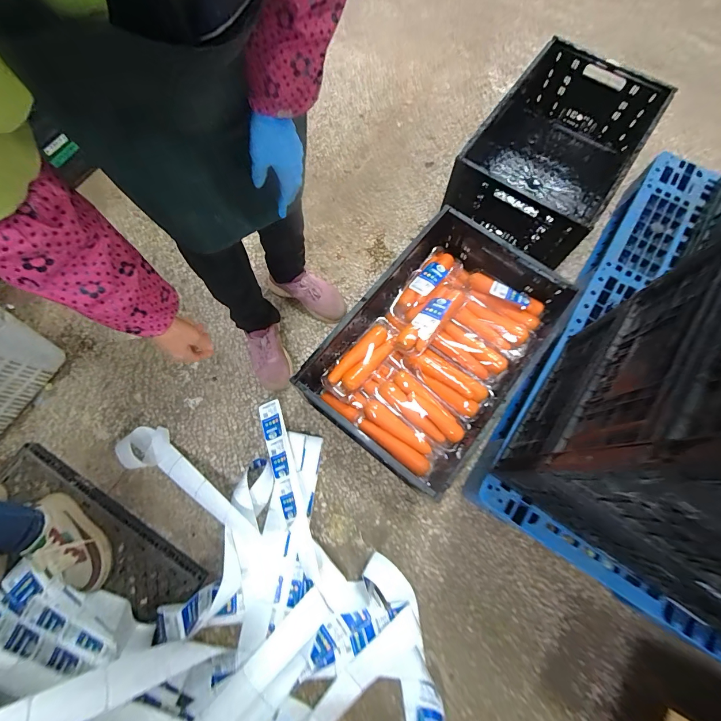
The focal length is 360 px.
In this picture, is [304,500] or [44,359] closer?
[304,500]

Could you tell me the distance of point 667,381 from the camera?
1.340ft

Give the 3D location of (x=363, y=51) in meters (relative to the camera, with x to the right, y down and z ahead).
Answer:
(0.010, -1.221, 1.413)

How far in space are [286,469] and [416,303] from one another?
1.800 feet

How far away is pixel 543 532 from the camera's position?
30.14 inches

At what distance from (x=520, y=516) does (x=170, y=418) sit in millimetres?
943

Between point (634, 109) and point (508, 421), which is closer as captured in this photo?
point (508, 421)

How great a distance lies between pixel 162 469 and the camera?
38.02 inches

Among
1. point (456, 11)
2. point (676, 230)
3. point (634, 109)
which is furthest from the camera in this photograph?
point (456, 11)

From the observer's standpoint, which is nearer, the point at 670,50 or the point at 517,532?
the point at 517,532

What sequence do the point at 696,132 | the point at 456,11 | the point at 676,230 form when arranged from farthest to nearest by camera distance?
the point at 456,11
the point at 696,132
the point at 676,230

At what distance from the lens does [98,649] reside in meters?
0.817

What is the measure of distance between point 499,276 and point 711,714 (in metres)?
1.169

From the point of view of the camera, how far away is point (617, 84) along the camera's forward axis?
1.107 m

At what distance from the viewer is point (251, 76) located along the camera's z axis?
0.442m

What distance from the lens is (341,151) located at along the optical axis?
129.2 centimetres

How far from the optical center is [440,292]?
917 millimetres

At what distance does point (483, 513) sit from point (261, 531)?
565 mm

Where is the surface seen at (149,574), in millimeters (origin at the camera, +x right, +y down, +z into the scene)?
(-520, 527, 880)

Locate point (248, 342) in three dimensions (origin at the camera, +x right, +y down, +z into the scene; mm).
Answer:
(-331, -54, 1056)

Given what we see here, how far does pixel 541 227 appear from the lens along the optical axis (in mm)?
991

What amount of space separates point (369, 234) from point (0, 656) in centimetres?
127.6

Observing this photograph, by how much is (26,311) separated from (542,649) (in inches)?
67.37
